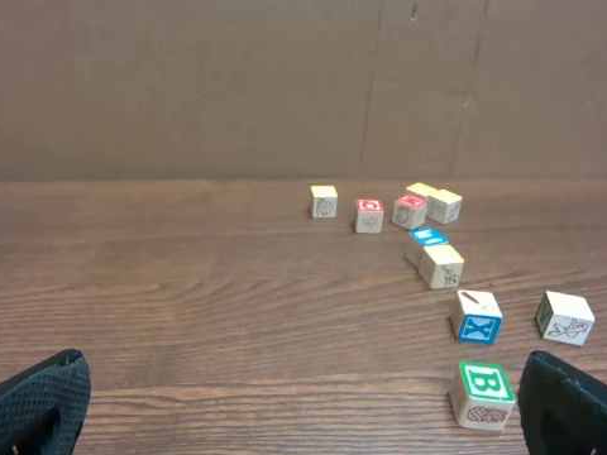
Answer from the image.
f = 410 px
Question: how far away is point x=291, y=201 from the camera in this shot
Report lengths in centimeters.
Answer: 55.6

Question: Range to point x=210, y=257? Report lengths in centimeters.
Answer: 43.3

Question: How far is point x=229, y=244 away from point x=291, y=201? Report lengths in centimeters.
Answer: 13.1

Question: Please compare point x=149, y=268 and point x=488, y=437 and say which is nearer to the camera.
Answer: point x=488, y=437

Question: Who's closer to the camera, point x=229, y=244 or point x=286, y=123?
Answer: point x=229, y=244

